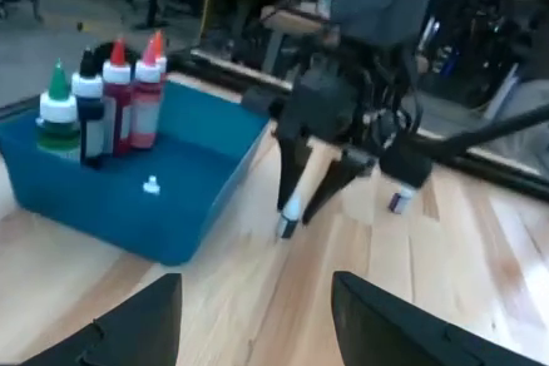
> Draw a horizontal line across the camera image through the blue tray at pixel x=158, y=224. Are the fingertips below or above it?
Below.
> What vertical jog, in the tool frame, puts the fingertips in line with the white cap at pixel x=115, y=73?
Up 2.3 in.
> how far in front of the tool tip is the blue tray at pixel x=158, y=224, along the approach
7.6 in.
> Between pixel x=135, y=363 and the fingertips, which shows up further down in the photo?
Pixel x=135, y=363.
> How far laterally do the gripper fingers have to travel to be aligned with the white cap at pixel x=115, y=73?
Left 4.7 in.
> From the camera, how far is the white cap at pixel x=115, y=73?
16.2 in.
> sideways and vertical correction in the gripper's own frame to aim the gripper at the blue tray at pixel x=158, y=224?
Left 2.4 in, down 2.1 in.
